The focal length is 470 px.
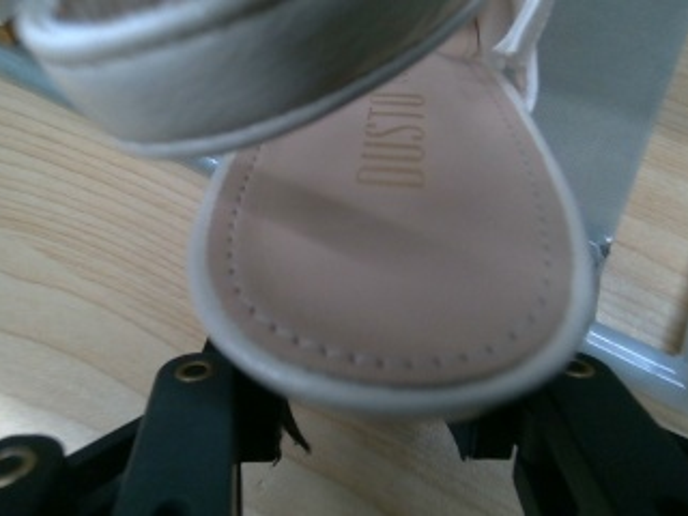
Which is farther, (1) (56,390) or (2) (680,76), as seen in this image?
(2) (680,76)

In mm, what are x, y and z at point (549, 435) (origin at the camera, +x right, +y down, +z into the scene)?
(28, 24, 65)

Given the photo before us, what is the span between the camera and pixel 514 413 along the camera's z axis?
75mm

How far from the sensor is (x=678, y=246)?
142 millimetres

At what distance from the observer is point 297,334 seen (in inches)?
2.82

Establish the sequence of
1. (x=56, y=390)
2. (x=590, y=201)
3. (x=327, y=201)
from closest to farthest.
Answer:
(x=327, y=201) < (x=56, y=390) < (x=590, y=201)

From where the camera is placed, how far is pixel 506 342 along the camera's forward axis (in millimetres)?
72

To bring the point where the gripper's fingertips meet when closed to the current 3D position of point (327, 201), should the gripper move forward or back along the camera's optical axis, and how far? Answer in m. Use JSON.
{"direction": "back", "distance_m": 0.024}

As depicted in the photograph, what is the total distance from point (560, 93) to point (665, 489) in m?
0.14

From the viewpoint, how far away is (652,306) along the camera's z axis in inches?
5.27

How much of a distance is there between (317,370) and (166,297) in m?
0.08

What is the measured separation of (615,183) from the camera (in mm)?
150

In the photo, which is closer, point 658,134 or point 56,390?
point 56,390

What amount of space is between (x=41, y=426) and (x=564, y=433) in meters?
0.12

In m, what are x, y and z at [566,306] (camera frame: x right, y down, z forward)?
(0.035, 0.008, 0.076)

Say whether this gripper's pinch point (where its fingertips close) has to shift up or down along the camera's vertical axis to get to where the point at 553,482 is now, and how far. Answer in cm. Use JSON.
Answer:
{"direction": "down", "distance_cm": 2.6}

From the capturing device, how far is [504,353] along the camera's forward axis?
7.1 centimetres

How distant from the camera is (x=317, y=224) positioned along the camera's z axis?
3.38 inches

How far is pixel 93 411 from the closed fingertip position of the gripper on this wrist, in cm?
7.7

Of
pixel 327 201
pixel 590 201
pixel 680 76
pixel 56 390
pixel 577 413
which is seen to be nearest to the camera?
pixel 577 413

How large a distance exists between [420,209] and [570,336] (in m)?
0.03

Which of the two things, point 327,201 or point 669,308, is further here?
point 669,308

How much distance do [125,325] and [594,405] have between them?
0.12 m

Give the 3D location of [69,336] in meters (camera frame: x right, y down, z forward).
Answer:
(-0.079, 0.022, 0.129)

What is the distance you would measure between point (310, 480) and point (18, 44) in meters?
0.19

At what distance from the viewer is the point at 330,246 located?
0.08 m

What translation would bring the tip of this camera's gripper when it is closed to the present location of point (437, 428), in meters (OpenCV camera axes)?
(0.022, 0.037, 0.008)
